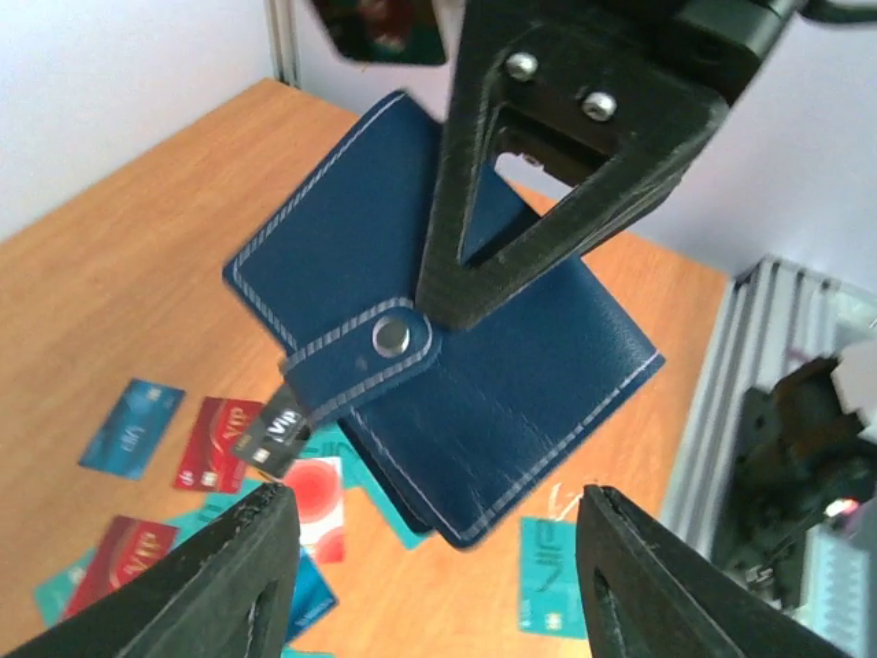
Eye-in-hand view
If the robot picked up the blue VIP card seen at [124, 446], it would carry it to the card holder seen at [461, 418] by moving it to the right in the frame.
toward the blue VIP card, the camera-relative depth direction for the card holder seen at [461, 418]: farther
